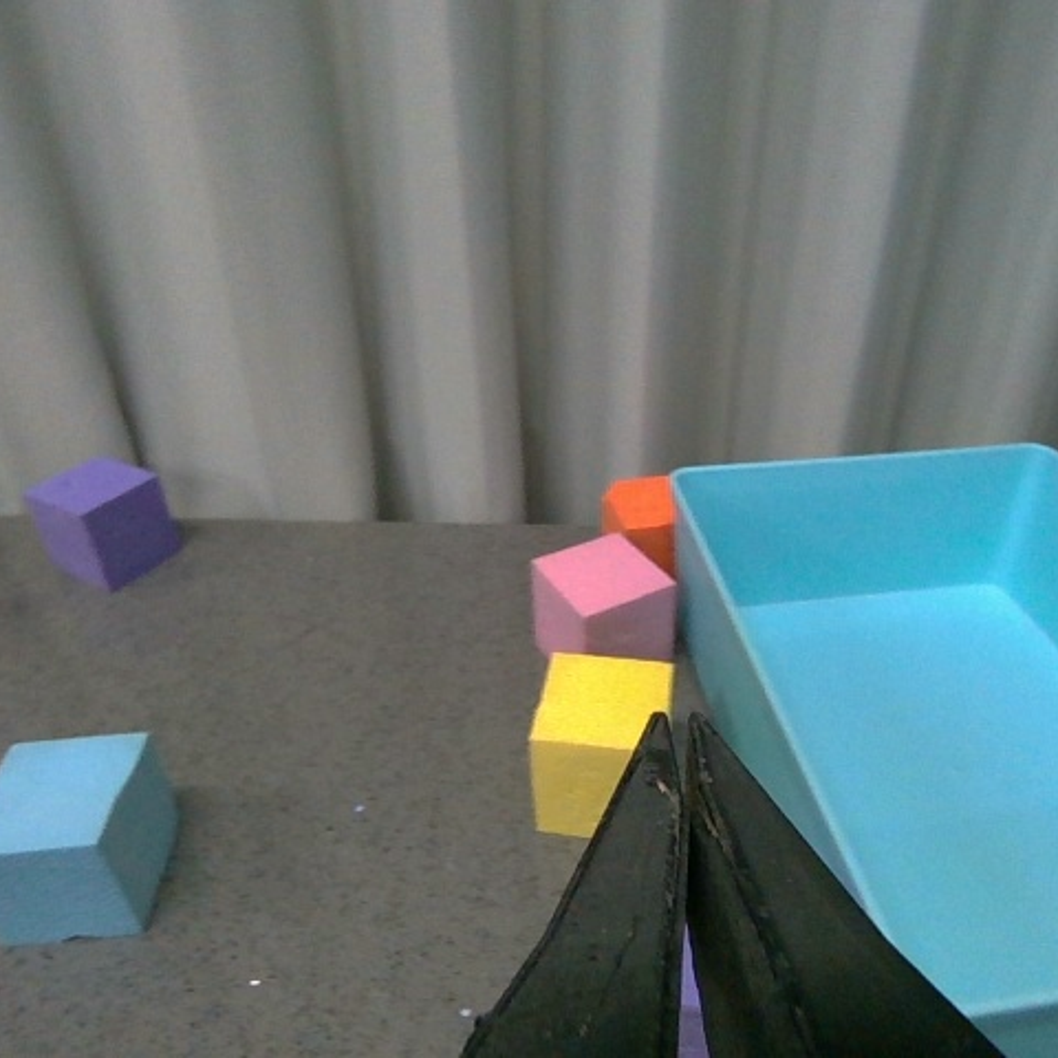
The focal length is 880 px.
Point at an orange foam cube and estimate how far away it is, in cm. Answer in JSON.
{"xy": [638, 505], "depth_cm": 55.6}
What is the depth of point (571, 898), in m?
0.071
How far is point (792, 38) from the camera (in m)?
0.521
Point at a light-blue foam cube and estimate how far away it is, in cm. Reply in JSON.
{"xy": [60, 858], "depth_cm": 33.6}
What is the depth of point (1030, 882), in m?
0.387
